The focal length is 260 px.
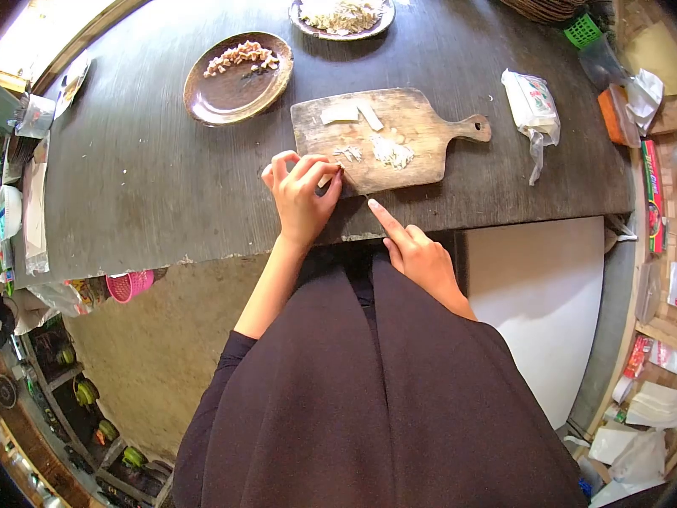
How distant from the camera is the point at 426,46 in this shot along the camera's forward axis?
0.34m

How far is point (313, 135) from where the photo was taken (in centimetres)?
35.3

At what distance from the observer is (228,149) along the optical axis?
14.57 inches

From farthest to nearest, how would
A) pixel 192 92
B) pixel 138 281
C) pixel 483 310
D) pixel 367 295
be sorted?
pixel 138 281 > pixel 483 310 > pixel 192 92 > pixel 367 295

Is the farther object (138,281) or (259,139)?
(138,281)

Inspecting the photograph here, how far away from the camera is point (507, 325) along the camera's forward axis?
49.0cm

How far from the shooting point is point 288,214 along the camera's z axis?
12.87 inches

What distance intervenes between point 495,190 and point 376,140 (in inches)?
8.61

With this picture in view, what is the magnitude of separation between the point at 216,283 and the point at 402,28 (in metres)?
1.49

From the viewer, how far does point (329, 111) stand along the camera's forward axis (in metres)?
0.35

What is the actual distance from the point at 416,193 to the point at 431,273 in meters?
0.14

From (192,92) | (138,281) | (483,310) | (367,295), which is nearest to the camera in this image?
(367,295)

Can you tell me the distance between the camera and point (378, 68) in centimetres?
35.4

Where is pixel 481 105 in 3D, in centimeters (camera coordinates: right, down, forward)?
(25.0, -26.1, 35.6)

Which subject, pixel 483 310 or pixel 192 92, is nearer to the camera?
pixel 192 92

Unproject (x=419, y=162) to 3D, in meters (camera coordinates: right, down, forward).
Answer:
(0.119, -0.135, 0.357)

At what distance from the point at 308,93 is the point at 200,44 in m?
0.28

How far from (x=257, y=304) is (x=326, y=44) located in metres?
0.44

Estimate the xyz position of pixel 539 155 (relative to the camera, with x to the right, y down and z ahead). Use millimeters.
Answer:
(363, -178, 345)

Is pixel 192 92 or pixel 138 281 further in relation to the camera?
pixel 138 281

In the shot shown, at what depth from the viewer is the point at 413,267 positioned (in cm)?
29.9

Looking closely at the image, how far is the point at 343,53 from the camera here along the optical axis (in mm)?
346

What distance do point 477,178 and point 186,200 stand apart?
18.97 inches
